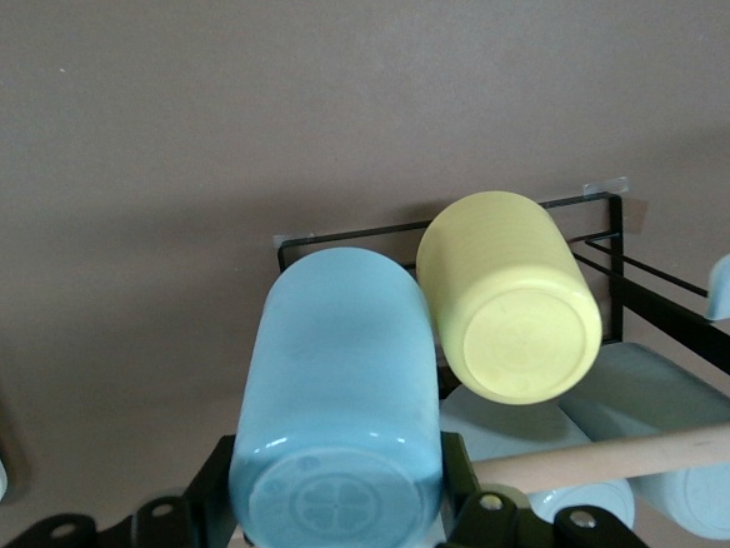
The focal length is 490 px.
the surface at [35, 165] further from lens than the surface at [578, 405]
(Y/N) Y
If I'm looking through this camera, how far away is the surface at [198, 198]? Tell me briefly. Looks like 312 millimetres.
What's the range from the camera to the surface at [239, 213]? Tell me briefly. 316 millimetres from the camera.
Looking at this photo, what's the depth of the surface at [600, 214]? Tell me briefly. I'd estimate 328 millimetres.
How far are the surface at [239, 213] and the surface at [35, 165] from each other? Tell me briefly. 128 millimetres or so.
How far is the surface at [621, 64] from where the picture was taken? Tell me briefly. It's 300 millimetres away.
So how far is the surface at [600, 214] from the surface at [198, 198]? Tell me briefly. Roughly 269 millimetres.
